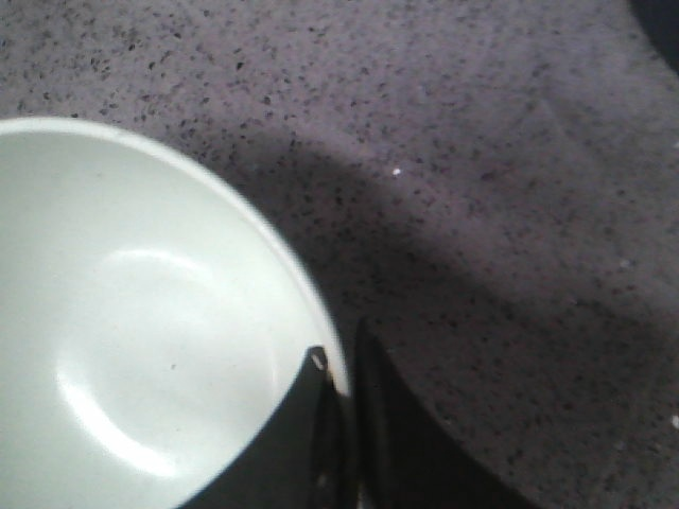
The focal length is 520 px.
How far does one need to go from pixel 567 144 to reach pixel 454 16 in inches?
2.35

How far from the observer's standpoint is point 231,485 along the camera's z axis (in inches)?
2.62

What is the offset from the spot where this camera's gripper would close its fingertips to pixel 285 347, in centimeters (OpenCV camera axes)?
(-1.7, -0.3, 2.5)

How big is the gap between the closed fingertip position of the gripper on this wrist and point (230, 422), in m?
0.05

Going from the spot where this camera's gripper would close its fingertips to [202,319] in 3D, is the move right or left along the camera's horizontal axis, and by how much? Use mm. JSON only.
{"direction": "left", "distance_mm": 42}

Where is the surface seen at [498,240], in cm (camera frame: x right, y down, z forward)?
(5.6, -0.1, 18.1)

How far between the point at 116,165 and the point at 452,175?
109 millimetres

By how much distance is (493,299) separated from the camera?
18.0 cm

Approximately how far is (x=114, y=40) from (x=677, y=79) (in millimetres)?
200

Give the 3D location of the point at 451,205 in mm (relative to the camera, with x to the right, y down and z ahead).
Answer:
(40, -13, 182)

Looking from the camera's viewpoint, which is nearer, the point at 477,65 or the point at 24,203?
the point at 24,203

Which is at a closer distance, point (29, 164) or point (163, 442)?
point (29, 164)

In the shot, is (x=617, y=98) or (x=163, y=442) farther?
(x=617, y=98)

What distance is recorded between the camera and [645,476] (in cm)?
17.4

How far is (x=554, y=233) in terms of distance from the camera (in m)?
0.18

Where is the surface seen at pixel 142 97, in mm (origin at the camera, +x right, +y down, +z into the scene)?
(-71, -54, 194)

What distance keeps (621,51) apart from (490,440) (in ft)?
0.46

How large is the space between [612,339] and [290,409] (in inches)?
5.31

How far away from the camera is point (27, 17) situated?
200mm

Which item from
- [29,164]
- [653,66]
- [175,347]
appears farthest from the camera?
[653,66]

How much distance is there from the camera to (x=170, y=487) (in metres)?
0.15

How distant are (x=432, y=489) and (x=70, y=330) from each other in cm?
12.7

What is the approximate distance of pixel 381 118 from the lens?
186 mm

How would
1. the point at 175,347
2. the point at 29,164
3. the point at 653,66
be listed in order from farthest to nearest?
the point at 653,66, the point at 175,347, the point at 29,164

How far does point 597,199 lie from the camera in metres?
0.18

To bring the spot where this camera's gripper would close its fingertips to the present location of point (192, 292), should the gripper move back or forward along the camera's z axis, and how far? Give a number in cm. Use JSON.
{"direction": "forward", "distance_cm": 3.5}

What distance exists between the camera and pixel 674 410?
174mm
